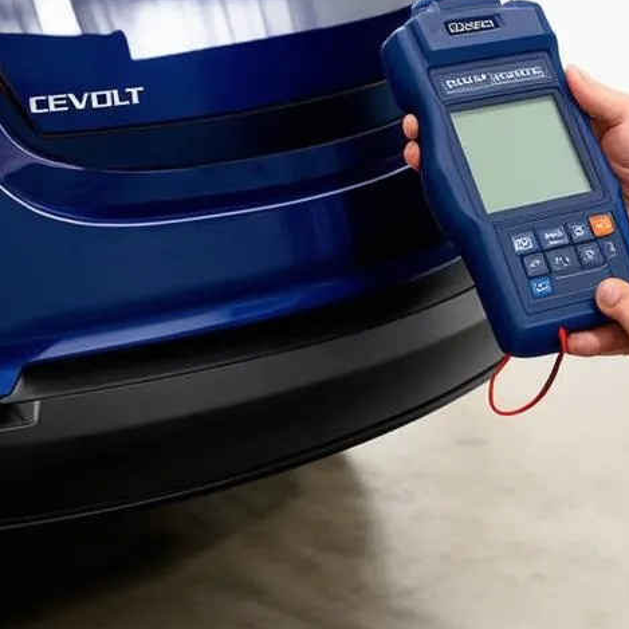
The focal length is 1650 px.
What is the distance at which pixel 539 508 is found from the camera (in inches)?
104

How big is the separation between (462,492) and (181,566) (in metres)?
0.50

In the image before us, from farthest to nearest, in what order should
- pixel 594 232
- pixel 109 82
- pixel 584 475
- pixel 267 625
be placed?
pixel 584 475
pixel 267 625
pixel 109 82
pixel 594 232

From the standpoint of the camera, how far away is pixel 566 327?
1438mm

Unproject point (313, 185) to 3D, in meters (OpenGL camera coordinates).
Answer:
(0.00, 0.15, -1.91)

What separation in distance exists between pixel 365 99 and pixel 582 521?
929 mm

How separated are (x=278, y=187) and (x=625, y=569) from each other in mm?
926

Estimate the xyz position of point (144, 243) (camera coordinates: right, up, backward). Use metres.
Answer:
(-0.18, 0.08, -1.79)

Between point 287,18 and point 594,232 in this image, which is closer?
point 594,232

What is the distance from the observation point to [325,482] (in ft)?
9.11

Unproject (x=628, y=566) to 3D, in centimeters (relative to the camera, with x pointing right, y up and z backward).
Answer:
(47, -37, -247)

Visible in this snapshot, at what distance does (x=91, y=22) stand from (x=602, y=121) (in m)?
0.57

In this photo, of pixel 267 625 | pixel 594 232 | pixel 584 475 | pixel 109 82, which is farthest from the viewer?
pixel 584 475

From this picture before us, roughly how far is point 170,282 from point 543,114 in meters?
0.46

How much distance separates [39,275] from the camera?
1.74 m

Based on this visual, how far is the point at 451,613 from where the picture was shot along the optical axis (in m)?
2.35

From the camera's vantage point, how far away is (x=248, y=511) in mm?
2675

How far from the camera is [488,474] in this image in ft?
9.13

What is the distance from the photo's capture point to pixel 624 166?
5.57ft

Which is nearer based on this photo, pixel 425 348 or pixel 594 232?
pixel 594 232

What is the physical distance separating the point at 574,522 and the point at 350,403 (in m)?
0.84

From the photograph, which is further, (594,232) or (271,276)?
(271,276)

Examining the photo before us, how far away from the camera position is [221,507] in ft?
8.82
